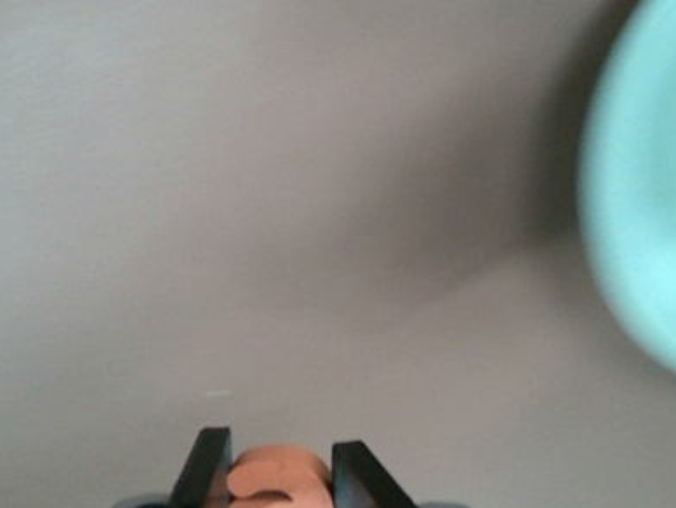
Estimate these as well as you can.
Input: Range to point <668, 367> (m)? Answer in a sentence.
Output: The z-distance from the camera to point <668, 367> is 0.287 metres.
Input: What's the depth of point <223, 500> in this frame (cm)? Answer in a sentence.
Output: The camera sees point <223, 500> at a depth of 14.9 centimetres.
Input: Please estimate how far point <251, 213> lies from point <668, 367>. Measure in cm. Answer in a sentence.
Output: As the crow flies, point <251, 213> to point <668, 367> is 18.8 centimetres.
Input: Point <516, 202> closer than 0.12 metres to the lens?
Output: No.
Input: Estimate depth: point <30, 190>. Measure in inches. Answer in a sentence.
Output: Point <30, 190> lies at roughly 9.8 inches from the camera.
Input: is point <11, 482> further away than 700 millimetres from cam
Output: No.
